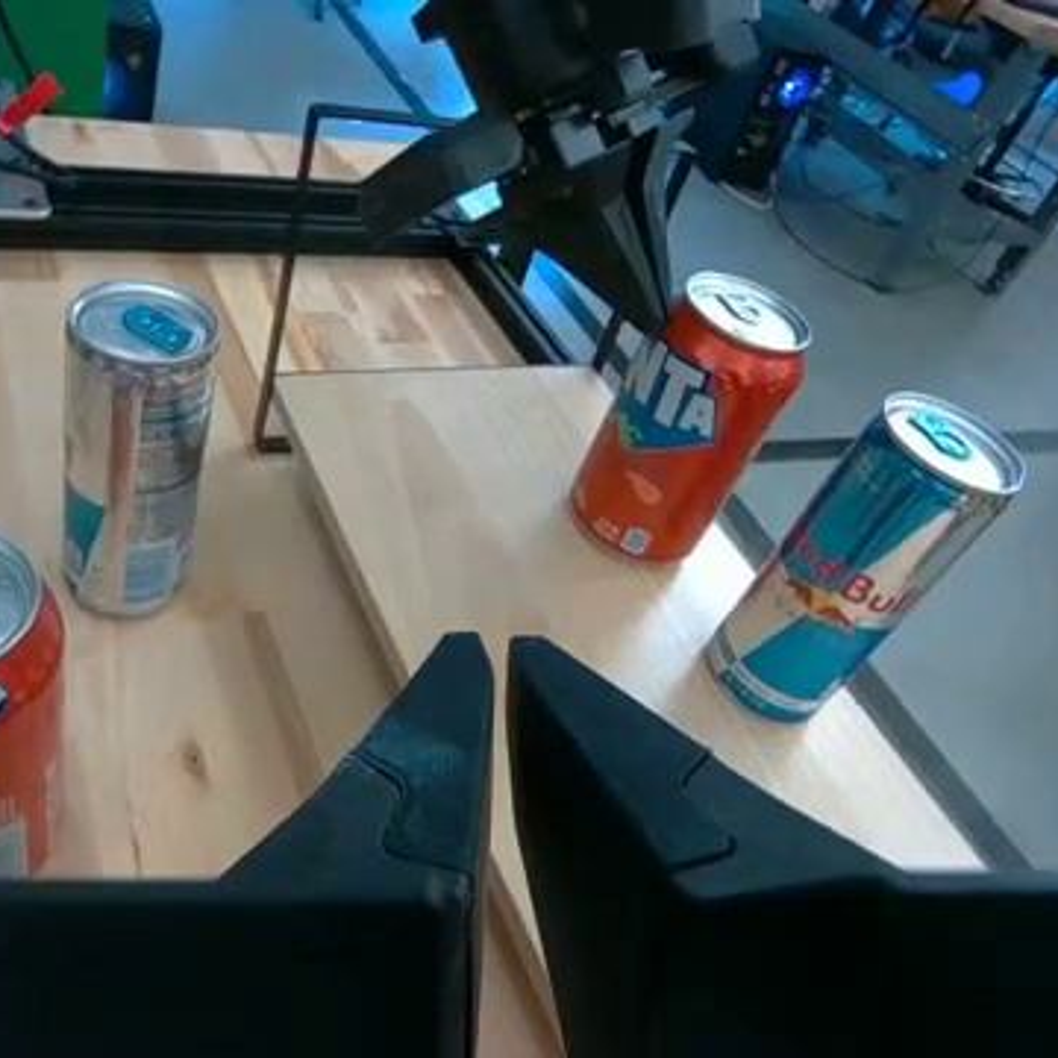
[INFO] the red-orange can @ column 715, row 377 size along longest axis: 0.128 metres
